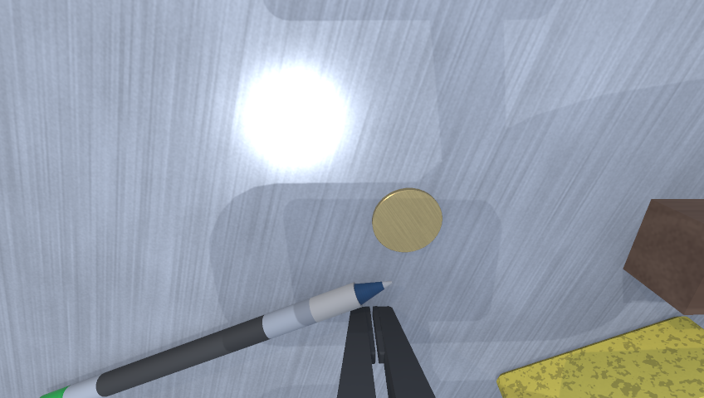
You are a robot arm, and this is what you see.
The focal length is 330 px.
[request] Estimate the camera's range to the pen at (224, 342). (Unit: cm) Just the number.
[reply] 10.9
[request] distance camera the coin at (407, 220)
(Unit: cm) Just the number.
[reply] 10.0
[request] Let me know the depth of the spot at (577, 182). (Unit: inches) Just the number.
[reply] 3.9
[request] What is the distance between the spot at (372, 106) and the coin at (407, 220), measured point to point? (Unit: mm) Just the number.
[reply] 35
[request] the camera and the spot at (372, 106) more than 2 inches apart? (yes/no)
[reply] yes
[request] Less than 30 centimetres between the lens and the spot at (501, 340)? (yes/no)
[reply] yes
